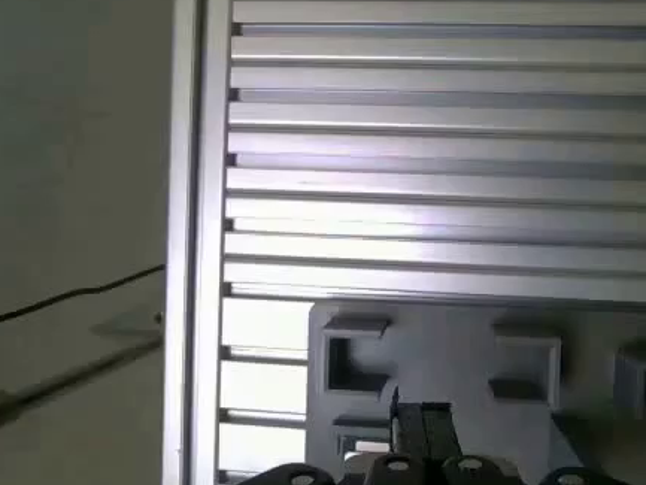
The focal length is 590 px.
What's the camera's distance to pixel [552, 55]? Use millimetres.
331

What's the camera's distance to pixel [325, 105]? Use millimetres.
358

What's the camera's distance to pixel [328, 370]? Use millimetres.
317

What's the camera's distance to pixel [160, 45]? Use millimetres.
1268

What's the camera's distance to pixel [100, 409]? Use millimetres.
1304

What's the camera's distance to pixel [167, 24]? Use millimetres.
1264

